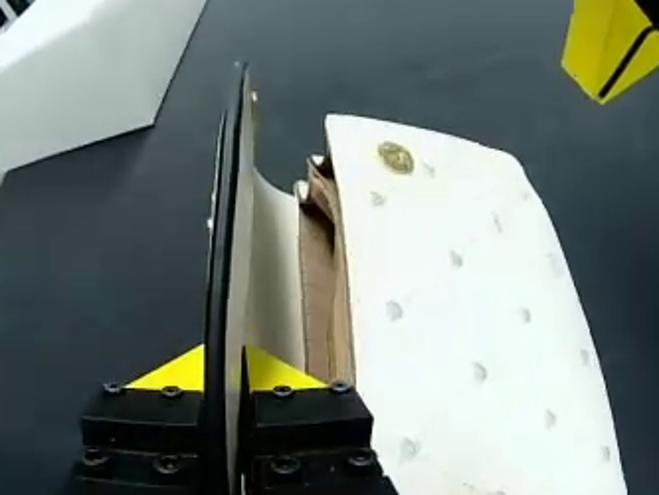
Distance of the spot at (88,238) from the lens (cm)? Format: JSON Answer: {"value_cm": 35.1}
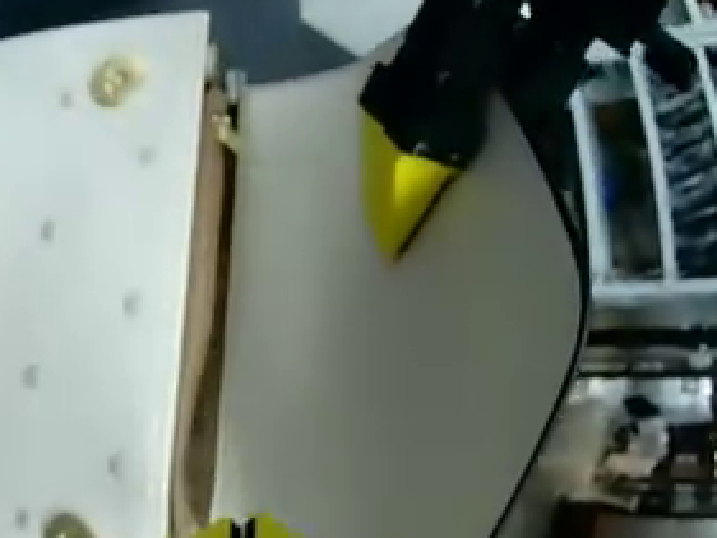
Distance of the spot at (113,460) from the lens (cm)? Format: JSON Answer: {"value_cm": 14.2}
